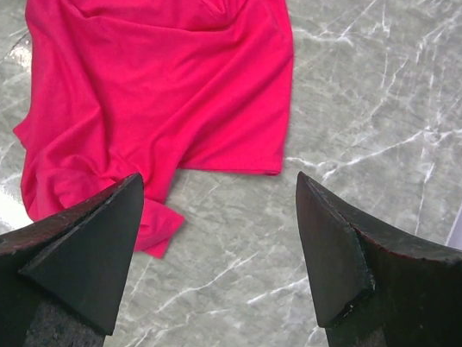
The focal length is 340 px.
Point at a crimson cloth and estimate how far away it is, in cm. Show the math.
Location: (163, 57)
Endpoints: (31, 95), (290, 95)
Size in the image = 290 - 31 = 259 px
True size ≈ 30.9 cm
Depth = focal length × true size / size in the image = 340 × 30.9 / 259 = 40.6 cm
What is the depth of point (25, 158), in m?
0.368
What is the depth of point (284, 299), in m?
0.396
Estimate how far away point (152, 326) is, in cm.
37.0
